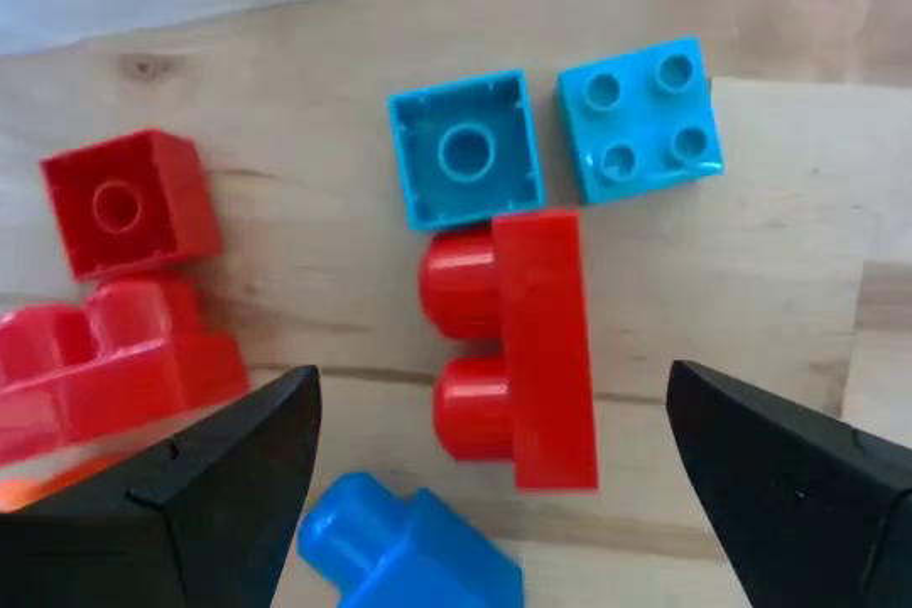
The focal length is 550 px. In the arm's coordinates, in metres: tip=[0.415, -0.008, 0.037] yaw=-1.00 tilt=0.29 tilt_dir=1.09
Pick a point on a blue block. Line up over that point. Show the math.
Blue block: pixel (635, 108)
Spot straight below the gripper: (512, 380)
Gap right in the image: about 0.026 m
Gap up in the image: about 0.061 m
Image right, in the arm's axes = (cos(yaw), sin(yaw)) = (cos(-1.00), sin(-1.00)) = (0.540, -0.841)
Image up, in the arm's axes = (-sin(yaw), cos(yaw)) = (0.841, 0.540)
Move = gap right * image right + gap up * image up = 0.026 * (0.540, -0.841) + 0.061 * (0.841, 0.540) = (0.065, 0.011) m
Goal = tip + move = (0.415, -0.008) + (0.065, 0.011) = (0.480, 0.003) m
Length of the move = sqrt(0.065^2 + 0.011^2) = 0.066 m
Lined up already (within 0.02 m)? 0.066 >= 0.02, so no
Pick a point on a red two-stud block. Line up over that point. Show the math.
Red two-stud block: pixel (500, 271)
Spot straight below the gripper: (512, 380)
Gap right in the image: about -0.003 m
Gap up in the image: about 0.025 m
Image right, in the arm's axes = (cos(yaw), sin(yaw)) = (cos(-1.00), sin(-1.00)) = (0.540, -0.841)
Image up, in the arm's axes = (-sin(yaw), cos(yaw)) = (0.841, 0.540)
Move = gap right * image right + gap up * image up = -0.003 * (0.540, -0.841) + 0.025 * (0.841, 0.540) = (0.019, 0.016) m
Goal = tip + move = (0.415, -0.008) + (0.019, 0.016) = (0.434, 0.008) m
Length of the move = sqrt(0.019^2 + 0.016^2) = 0.025 m
Lined up already (within 0.02 m)? 0.025 >= 0.02, so no
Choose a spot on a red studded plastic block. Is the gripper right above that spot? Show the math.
Red studded plastic block: pixel (107, 365)
Spot straight below the gripper: (512, 380)
Gap right in the image: about -0.098 m
Gap up in the image: about 0.001 m
Image right, in the arm's axes = (cos(yaw), sin(yaw)) = (cos(-1.00), sin(-1.00)) = (0.540, -0.841)
Image up, in the arm's axes = (-sin(yaw), cos(yaw)) = (0.841, 0.540)
Move = gap right * image right + gap up * image up = -0.098 * (0.540, -0.841) + 0.001 * (0.841, 0.540) = (-0.052, 0.083) m
Goal = tip + move = (0.415, -0.008) + (-0.052, 0.083) = (0.363, 0.075) m
Length of the move = sqrt((-0.052)^2 + 0.083^2) = 0.098 m
Lined up (within 0.02 m)? 0.098 >= 0.02, so no
